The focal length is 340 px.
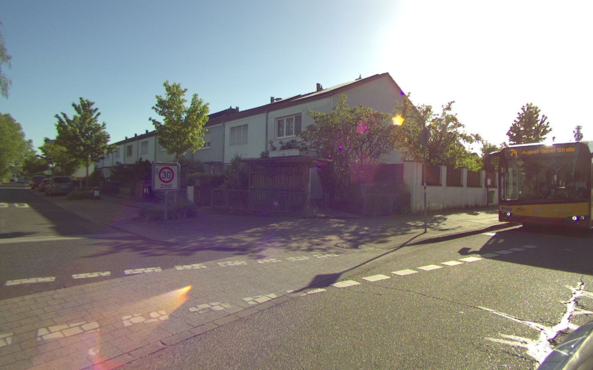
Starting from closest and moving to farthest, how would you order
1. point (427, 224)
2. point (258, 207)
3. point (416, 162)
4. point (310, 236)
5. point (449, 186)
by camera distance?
point (310, 236) → point (427, 224) → point (258, 207) → point (416, 162) → point (449, 186)

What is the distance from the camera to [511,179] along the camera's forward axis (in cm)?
1306

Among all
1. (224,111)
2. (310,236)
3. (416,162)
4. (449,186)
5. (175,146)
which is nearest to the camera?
(310,236)

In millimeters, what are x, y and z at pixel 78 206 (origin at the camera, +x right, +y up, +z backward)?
(-12848, -1222, -19815)

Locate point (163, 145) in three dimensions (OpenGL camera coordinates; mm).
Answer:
(-5057, 1428, -12759)

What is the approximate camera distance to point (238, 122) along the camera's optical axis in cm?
2611

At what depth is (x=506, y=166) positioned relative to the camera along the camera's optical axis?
12108 millimetres

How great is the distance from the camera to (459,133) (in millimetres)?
17073

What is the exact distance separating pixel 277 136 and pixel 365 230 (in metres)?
13.6

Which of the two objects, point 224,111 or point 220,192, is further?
point 224,111

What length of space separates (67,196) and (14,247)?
2252 centimetres

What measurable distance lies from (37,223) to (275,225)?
8.25 m

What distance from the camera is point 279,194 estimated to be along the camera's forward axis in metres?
13.8

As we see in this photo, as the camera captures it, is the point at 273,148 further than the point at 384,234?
Yes

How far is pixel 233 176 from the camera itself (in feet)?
51.0

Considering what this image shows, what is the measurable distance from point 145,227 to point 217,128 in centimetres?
1927

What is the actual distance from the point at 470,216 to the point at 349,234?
7.09 m

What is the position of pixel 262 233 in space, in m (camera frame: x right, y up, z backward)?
(-0.91, -1.28, -9.15)

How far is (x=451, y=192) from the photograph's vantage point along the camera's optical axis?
17.5 m

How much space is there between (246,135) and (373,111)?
13264mm

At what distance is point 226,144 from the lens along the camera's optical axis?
27.4 meters

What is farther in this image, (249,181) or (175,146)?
(249,181)

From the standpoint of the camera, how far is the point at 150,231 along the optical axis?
966 cm
